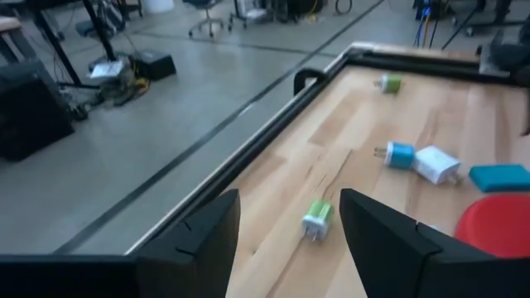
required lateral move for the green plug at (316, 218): right
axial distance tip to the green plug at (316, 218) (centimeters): 16.0
